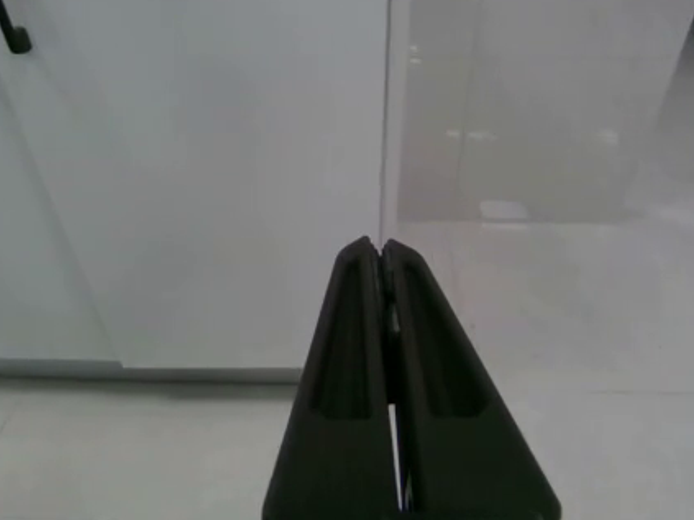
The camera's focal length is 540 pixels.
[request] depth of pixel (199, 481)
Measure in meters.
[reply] 0.750 m.
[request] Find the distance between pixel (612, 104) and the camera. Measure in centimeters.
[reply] 111.0 cm.
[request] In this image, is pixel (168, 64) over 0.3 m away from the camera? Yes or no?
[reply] Yes.
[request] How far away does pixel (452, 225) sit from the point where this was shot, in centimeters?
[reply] 118.3 cm.
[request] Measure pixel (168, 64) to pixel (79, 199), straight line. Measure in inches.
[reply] 8.2 in.
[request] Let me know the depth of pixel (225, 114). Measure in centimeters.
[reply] 54.3 cm.
